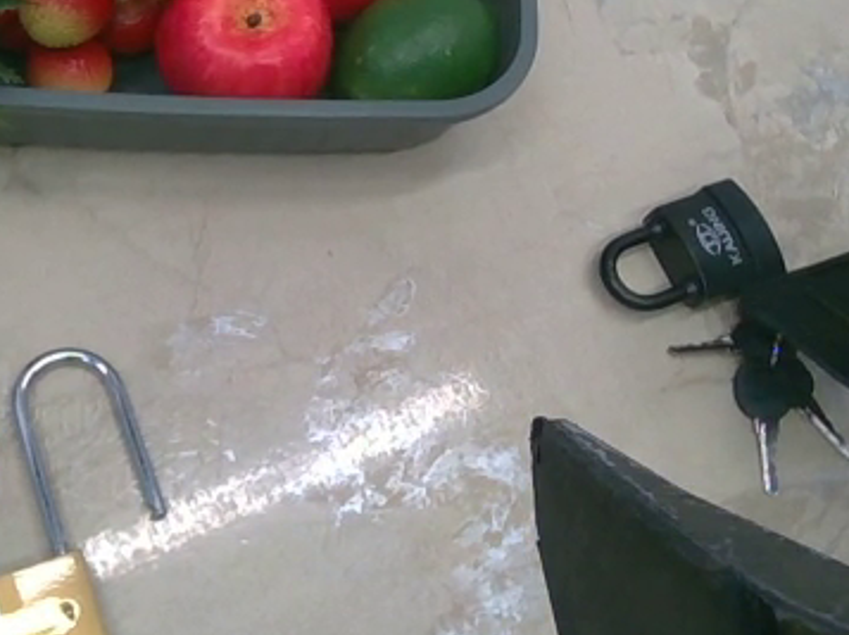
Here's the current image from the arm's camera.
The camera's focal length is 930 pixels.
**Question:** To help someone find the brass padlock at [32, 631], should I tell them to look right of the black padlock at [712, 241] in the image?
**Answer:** no

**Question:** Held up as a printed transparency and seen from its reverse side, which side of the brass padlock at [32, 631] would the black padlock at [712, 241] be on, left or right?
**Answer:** left

